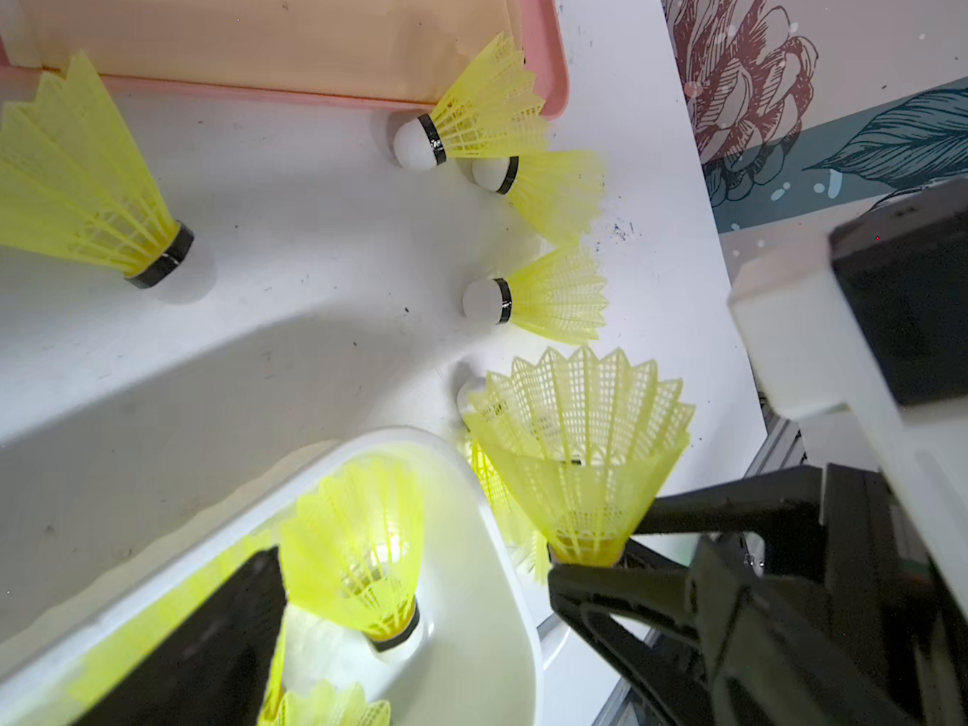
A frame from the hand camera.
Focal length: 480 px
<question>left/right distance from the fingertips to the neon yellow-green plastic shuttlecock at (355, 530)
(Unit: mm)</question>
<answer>left: 56 mm</answer>
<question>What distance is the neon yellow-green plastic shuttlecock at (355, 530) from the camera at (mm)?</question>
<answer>194 mm</answer>
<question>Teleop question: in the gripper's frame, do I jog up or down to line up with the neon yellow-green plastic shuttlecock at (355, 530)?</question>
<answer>down</answer>
